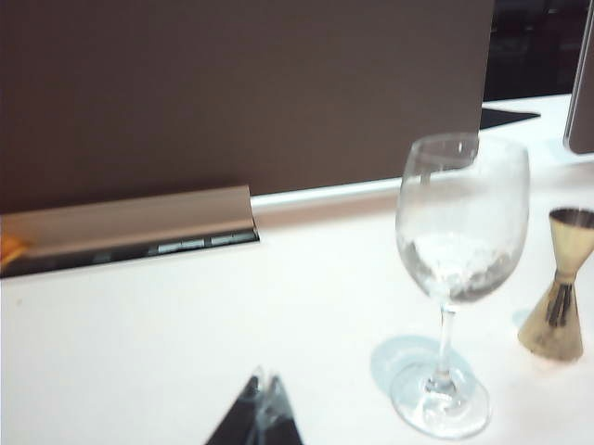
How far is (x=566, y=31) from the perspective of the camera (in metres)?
1.989

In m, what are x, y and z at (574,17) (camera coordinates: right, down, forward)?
(1.265, -0.969, 1.969)

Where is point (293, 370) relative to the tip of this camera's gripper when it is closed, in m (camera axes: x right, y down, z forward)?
(0.000, 0.089, 0.268)

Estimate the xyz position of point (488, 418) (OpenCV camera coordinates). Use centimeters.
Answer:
(13.3, 14.1, 30.7)

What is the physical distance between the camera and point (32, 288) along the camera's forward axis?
513mm

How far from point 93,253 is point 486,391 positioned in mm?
516

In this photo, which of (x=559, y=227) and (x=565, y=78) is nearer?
(x=559, y=227)

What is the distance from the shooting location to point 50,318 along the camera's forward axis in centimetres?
45.3

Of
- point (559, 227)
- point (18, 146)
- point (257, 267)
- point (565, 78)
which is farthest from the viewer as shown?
point (565, 78)

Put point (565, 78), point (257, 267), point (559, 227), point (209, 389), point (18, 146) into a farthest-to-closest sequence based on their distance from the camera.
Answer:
point (565, 78) > point (18, 146) > point (257, 267) > point (209, 389) > point (559, 227)

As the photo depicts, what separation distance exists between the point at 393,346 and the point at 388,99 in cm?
43.1

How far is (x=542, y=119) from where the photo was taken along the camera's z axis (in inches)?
47.94

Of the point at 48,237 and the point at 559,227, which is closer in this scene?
the point at 559,227

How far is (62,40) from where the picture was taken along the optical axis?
0.540m

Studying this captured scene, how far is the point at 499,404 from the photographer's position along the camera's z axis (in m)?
0.319

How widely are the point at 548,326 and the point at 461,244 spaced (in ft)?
0.594

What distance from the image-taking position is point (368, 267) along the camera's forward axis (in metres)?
0.517

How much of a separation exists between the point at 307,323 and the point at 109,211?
37.2cm

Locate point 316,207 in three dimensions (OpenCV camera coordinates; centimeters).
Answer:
(1.9, -2.8, 70.7)

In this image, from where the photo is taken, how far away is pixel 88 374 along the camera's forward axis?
37.3 centimetres

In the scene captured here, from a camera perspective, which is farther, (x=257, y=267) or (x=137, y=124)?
(x=137, y=124)

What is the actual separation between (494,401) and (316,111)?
47.6 centimetres

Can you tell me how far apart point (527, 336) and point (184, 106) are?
51.6 cm

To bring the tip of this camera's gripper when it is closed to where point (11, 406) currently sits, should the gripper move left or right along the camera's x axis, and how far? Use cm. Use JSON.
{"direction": "left", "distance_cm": 23.0}

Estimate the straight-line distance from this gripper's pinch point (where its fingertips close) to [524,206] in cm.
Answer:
21.0

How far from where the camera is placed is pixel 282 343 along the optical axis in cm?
39.6

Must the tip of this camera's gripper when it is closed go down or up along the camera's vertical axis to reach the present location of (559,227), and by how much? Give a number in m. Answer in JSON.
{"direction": "up", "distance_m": 0.035}
